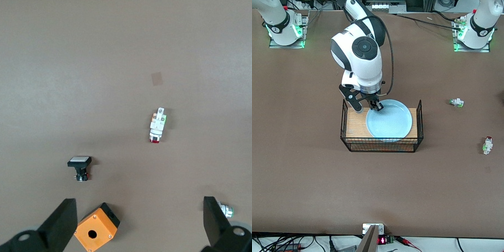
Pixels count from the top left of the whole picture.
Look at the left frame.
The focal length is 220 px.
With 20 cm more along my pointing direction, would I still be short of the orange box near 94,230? yes
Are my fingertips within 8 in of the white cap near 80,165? no
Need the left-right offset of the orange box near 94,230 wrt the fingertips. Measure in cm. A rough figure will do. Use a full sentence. Compared with the fingertips, the orange box near 94,230 sits off to the side by 13 cm left.
